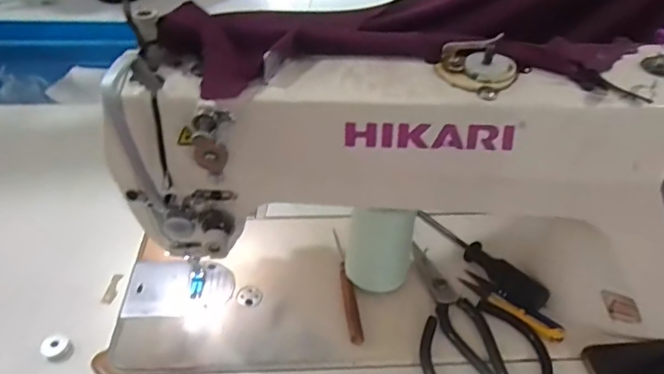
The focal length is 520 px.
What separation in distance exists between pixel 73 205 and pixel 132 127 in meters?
0.441

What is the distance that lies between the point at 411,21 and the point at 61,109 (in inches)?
19.39

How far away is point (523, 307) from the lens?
0.469 m

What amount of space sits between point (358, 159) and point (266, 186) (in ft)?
0.227

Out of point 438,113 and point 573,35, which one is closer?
point 438,113

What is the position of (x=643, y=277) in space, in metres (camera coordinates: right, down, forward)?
(0.244, 0.071, 0.410)

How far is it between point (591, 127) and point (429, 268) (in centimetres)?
21.1

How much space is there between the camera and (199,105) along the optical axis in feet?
1.064

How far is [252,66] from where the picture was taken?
0.340 metres

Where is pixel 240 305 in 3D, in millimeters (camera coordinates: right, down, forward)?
(-83, 108, 473)

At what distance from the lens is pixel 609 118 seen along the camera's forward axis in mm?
336

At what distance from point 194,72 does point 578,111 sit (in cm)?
25.3

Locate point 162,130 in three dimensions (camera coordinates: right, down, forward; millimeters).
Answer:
(-111, -37, 341)

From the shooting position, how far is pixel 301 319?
45.5 centimetres

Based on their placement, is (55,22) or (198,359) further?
(55,22)

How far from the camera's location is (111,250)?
78.0 cm

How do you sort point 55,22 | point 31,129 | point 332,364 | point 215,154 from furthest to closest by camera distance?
point 55,22, point 31,129, point 332,364, point 215,154

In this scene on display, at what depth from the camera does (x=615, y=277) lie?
0.418 metres

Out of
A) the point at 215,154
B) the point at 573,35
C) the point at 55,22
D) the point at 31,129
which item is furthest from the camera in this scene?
the point at 55,22

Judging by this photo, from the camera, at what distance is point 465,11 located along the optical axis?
43.1cm

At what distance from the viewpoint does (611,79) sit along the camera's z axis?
0.350 m

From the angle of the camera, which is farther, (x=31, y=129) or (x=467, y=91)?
(x=31, y=129)

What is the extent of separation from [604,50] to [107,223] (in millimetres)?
661
